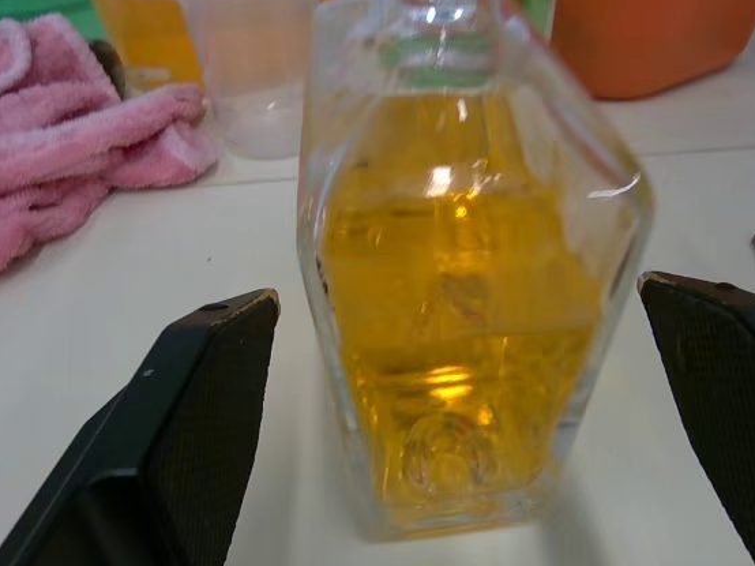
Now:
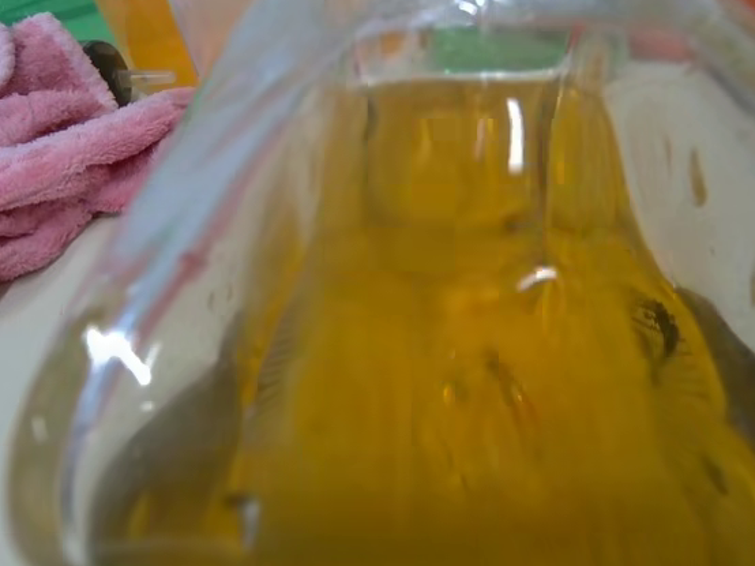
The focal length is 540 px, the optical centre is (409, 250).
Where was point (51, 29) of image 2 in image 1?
[61, 28]
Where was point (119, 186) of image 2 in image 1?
[131, 166]
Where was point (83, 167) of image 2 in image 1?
[107, 147]
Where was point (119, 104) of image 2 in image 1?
[121, 96]
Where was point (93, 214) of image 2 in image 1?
[109, 189]
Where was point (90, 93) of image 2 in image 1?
[96, 85]
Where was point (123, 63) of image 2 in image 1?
[118, 59]
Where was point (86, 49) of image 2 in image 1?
[91, 47]
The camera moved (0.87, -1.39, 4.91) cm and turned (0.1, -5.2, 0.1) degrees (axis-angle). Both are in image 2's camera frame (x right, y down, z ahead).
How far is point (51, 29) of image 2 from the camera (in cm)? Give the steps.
Match in image 1: (61, 28)
Lens distortion: small
With the camera's turn undone = (61, 28) rotated by (-0.1, 5.2, -0.1) degrees = (127, 41)
Disparity in x = 127 - 51 = 76 px
Pixels from centre = 127 - 409 = -282 px
Depth = (focal length * move right - pixels from centre * move ahead) / disparity = (540 * 0.87 - (-282) * 4.91) / 76 = (469.8 - (-1384.62)) / 76 = 1854.42 / 76 = 24.4 cm
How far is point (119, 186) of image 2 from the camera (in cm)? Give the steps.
Match in image 1: (131, 166)
Lens distortion: small
With the camera's turn undone = (131, 166) rotated by (-0.1, 5.2, -0.1) degrees = (190, 171)
Disparity in x = 190 - 119 = 71 px
Pixels from centre = 190 - 409 = -219 px
Depth = (focal length * move right - pixels from centre * move ahead) / disparity = (540 * 0.87 - (-219) * 4.91) / 71 = (469.8 - (-1075.29)) / 71 = 1545.09 / 71 = 21.8 cm
